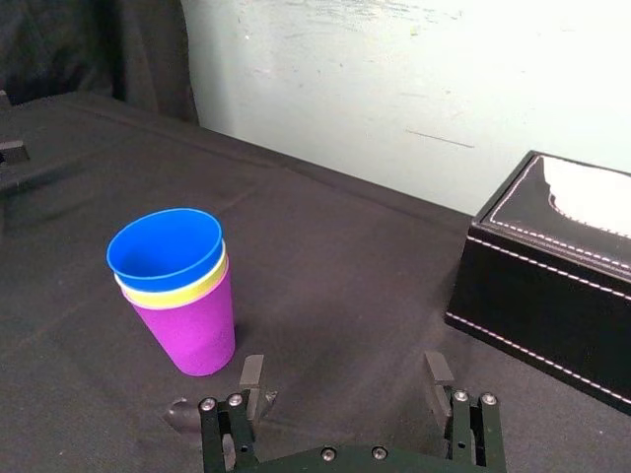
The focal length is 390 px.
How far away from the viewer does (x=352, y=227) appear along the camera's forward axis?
0.40 m

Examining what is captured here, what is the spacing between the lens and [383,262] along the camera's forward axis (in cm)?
35.3

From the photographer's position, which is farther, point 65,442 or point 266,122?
point 266,122

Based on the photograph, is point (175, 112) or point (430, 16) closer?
point (430, 16)

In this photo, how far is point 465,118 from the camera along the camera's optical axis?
609 mm

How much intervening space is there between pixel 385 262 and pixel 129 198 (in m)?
0.31

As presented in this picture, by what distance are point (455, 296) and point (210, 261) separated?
0.17m

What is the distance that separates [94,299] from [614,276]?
14.63 inches

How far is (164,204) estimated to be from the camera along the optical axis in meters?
0.44

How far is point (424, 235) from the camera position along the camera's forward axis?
1.252 feet

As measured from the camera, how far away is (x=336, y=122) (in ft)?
2.54

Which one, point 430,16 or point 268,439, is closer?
point 268,439

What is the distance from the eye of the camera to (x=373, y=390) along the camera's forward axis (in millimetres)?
257

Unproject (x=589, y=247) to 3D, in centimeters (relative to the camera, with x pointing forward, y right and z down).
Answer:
(21.7, 15.2, 0.3)

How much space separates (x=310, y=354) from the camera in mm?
280

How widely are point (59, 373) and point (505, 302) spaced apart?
31.2 cm

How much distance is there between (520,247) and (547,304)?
1.62 inches

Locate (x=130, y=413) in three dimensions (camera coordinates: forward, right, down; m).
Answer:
(0.250, -0.122, 0.111)

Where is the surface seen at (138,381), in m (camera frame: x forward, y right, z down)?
(0.267, -0.125, 0.096)

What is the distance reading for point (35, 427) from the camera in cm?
24.4

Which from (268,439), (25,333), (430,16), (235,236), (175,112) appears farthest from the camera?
(175,112)

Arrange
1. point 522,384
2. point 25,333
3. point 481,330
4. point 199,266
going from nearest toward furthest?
1. point 199,266
2. point 522,384
3. point 481,330
4. point 25,333

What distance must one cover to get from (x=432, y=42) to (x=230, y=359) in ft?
1.79
